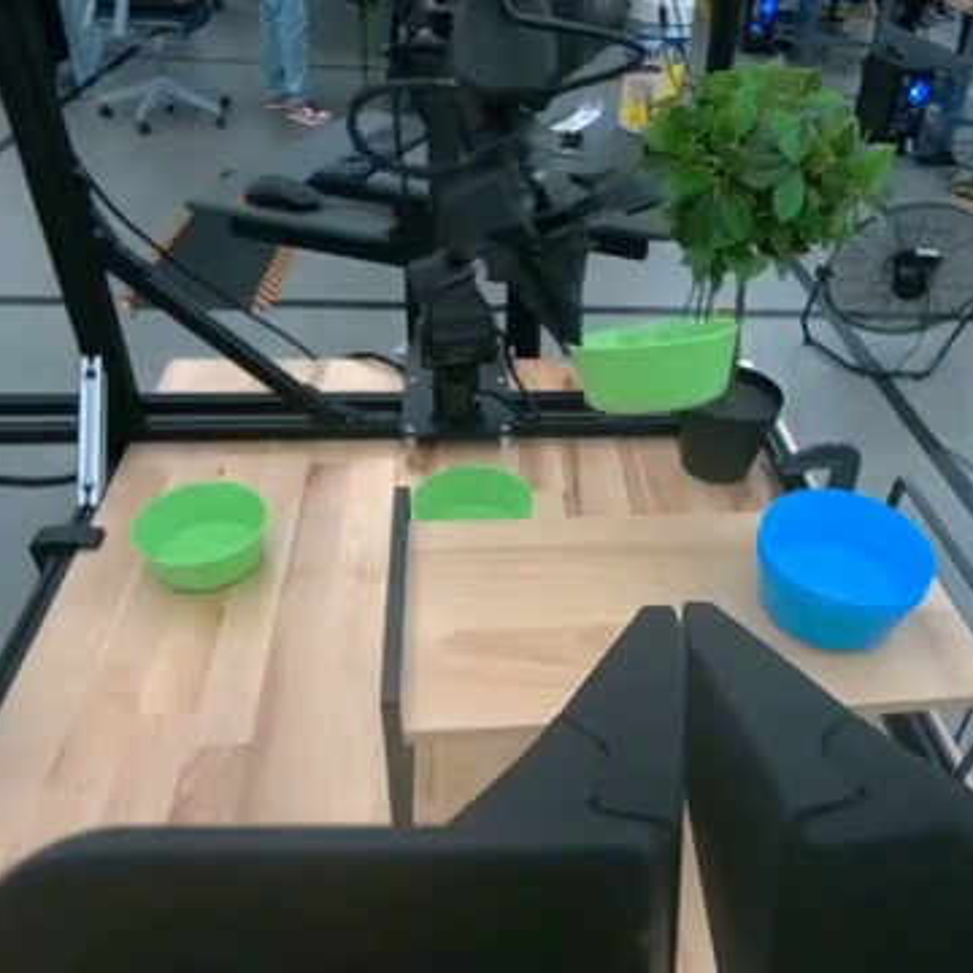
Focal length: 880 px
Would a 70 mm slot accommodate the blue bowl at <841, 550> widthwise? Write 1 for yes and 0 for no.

0

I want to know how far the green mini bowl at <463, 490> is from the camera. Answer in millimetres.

882 mm

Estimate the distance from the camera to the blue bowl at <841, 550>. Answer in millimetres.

631 mm

